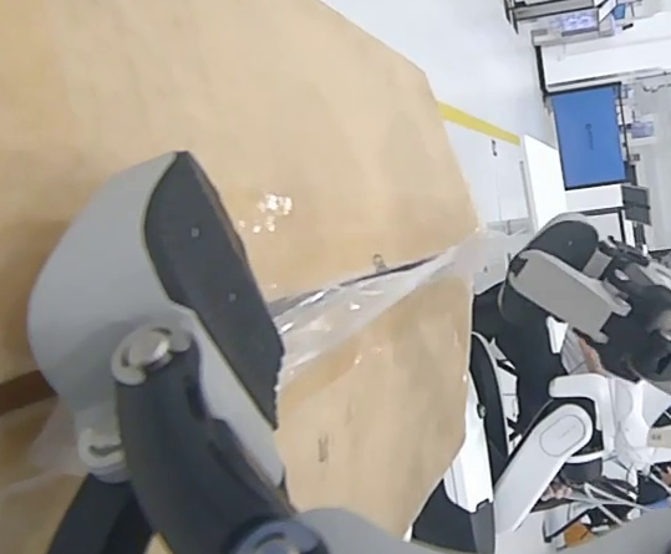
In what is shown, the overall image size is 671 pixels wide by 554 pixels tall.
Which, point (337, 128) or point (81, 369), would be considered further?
point (337, 128)

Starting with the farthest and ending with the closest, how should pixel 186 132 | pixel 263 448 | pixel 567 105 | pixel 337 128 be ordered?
1. pixel 567 105
2. pixel 337 128
3. pixel 186 132
4. pixel 263 448

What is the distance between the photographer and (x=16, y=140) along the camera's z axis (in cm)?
12.4

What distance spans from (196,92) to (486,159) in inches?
155.48

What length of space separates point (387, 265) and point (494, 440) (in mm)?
1937

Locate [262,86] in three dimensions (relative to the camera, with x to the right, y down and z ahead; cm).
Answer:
(-2.5, -6.2, 19.9)

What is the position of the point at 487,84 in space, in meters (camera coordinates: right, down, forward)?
(1.055, -1.379, 4.075)

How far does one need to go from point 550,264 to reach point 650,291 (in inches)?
1.92

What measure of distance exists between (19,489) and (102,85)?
0.08 metres

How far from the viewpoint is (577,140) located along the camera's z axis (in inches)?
227.23

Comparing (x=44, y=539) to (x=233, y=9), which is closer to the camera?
(x=44, y=539)

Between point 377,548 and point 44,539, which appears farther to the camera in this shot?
point 44,539

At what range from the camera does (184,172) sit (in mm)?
110

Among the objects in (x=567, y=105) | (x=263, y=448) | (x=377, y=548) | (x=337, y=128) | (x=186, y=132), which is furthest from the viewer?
(x=567, y=105)

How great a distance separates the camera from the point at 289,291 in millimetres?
204

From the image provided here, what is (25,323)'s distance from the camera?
124mm

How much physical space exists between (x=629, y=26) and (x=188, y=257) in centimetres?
622.4

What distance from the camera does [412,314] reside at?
32.2cm

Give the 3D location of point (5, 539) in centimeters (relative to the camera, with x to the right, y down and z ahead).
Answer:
(-5.7, 4.5, 12.8)

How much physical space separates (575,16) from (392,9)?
3.55 m

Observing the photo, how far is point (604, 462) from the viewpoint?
6.497 feet

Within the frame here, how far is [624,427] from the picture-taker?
5.324 ft

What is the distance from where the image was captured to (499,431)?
82.20 inches
